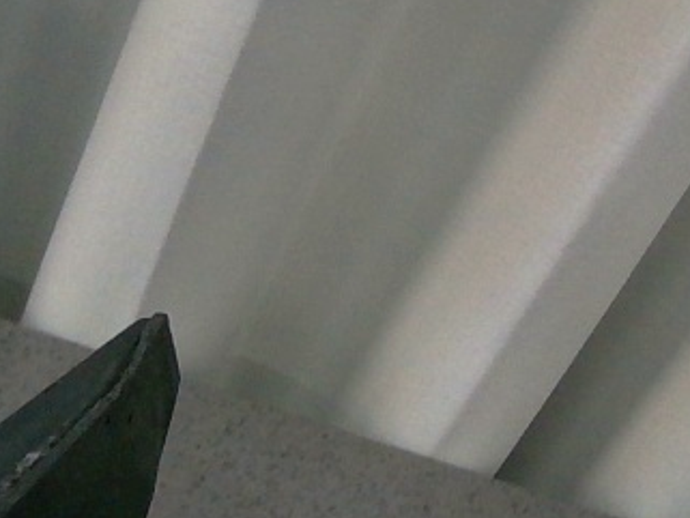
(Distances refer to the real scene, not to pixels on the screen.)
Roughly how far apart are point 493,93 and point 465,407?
0.145 m

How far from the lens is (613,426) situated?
0.442 meters

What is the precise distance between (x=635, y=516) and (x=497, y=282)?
0.591 feet

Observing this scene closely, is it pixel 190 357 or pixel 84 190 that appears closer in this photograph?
pixel 84 190

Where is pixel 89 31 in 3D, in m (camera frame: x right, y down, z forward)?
(-0.102, -0.091, 0.347)

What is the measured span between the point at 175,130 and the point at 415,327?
147 millimetres

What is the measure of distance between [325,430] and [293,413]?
0.082 ft

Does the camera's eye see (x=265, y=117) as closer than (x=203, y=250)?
Yes

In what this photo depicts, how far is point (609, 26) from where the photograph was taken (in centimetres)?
32.6

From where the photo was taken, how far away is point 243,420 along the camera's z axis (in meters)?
0.407

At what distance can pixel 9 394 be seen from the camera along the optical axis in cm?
35.8

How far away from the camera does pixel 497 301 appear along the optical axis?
0.375 meters

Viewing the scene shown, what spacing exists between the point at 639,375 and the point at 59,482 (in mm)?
391

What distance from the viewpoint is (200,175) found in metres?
0.348

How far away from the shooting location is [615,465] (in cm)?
45.1

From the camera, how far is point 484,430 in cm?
41.9

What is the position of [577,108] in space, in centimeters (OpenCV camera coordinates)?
(9.5, -6.1, 34.0)

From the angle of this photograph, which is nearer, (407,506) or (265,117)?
(265,117)

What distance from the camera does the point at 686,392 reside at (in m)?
0.425

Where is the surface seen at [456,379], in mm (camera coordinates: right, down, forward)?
(52, 55, 396)

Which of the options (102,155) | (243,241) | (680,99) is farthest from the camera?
(243,241)

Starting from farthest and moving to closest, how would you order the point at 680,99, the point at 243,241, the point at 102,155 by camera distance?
the point at 243,241 > the point at 102,155 > the point at 680,99

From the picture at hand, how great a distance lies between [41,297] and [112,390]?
1.066 ft
